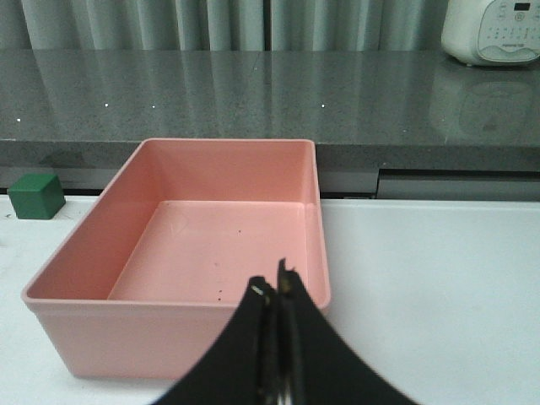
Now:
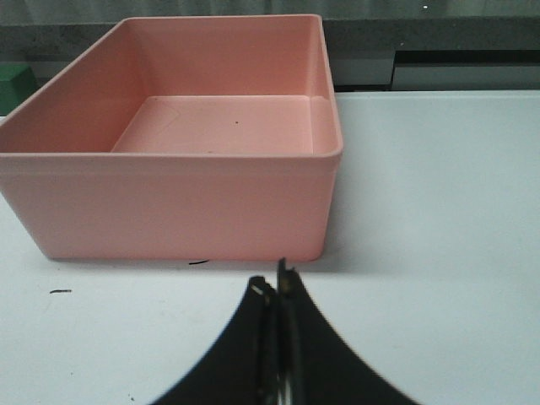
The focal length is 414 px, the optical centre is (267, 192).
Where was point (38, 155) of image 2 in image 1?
[79, 301]
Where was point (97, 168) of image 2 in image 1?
[126, 311]
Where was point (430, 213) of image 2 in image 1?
[408, 334]
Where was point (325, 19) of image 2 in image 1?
[317, 143]
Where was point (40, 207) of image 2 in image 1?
[74, 338]
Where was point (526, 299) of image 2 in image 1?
out of view
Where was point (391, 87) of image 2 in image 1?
[376, 195]
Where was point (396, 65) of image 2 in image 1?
[380, 178]
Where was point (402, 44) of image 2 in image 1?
[384, 163]
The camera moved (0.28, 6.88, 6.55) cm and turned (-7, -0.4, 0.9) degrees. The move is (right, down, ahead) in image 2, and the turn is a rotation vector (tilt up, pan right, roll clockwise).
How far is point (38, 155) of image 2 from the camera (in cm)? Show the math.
In image 1: (79, 301)
Lens distortion: small
With the camera's turn undone = (79, 301) rotated by (7, 0.4, -0.9) degrees = (88, 251)
Shift in y = 251 - 155 = 96 px
Pixels from centre = 251 - 192 = 59 px
Depth = (focal length · move down - pixels from centre · move ahead) / shift = (414 · 6.88 - 59 · 6.55) / 96 = (2848.32 - 386.45) / 96 = 2461.87 / 96 = 25.6 cm
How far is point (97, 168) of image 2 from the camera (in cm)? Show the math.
In image 1: (126, 311)
Lens distortion: small
With the camera's turn undone = (126, 311) rotated by (7, 0.4, -0.9) degrees = (134, 260)
Shift in y = 260 - 168 = 92 px
Pixels from centre = 260 - 192 = 68 px
Depth = (focal length · move down - pixels from centre · move ahead) / shift = (414 · 6.88 - 68 · 6.55) / 92 = (2848.32 - 445.4) / 92 = 2402.92 / 92 = 26.1 cm
